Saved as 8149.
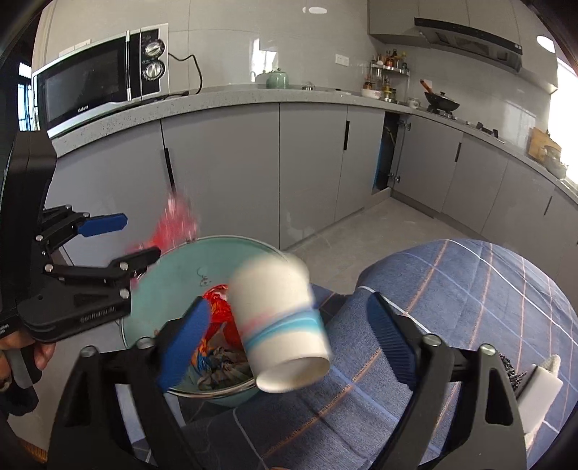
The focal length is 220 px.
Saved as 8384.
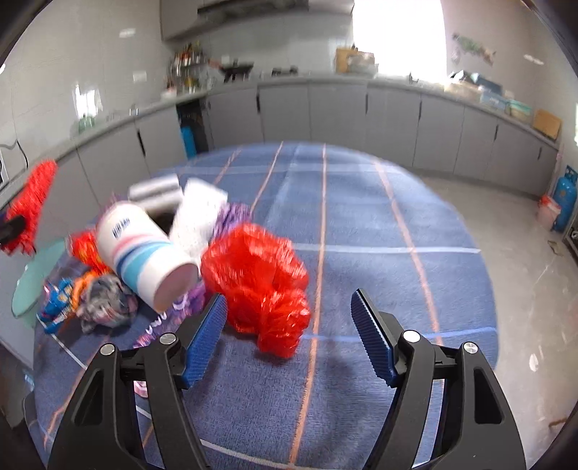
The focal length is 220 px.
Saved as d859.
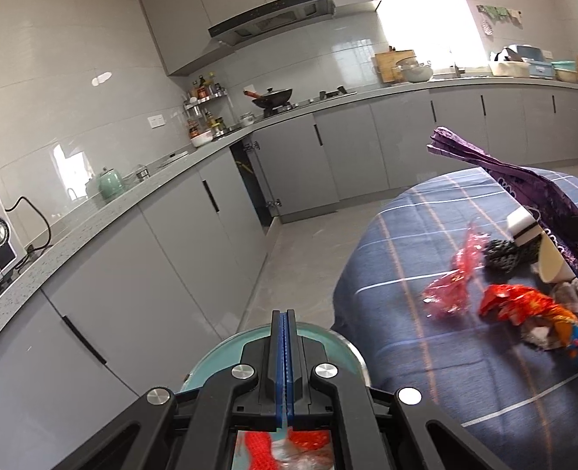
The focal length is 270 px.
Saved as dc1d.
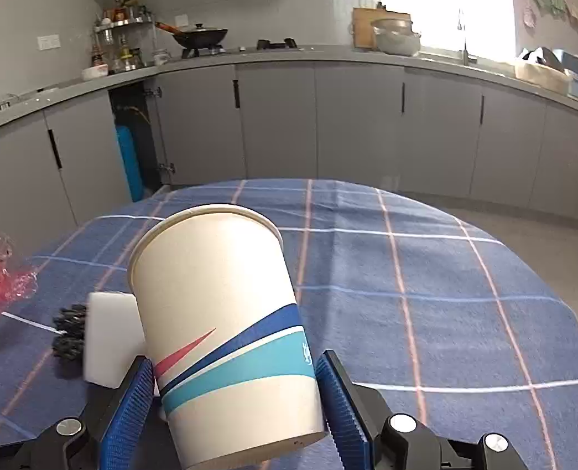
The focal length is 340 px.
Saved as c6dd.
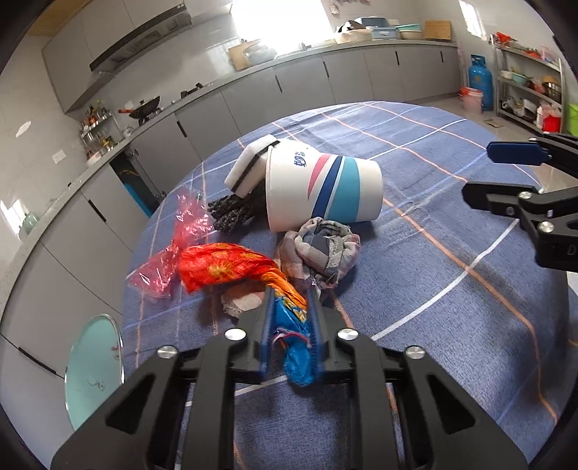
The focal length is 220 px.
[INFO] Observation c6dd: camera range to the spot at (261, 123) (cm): 161.5
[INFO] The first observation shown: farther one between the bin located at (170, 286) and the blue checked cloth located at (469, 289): bin
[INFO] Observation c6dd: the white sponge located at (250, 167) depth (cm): 19.7
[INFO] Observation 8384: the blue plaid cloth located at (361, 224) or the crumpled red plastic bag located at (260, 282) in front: crumpled red plastic bag
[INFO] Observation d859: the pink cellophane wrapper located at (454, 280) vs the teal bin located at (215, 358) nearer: pink cellophane wrapper
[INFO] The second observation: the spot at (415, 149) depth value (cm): 149.1
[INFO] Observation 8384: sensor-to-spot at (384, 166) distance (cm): 34.1
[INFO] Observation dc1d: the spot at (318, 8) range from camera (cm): 180.3
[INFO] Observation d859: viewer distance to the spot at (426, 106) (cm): 148.6
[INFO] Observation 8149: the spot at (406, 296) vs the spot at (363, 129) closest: spot at (406, 296)
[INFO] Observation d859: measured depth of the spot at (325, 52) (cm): 187.2
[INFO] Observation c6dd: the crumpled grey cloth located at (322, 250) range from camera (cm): 13.7
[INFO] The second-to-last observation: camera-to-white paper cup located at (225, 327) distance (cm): 9.8
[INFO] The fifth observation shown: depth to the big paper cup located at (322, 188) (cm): 15.4
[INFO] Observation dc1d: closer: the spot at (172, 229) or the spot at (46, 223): spot at (172, 229)
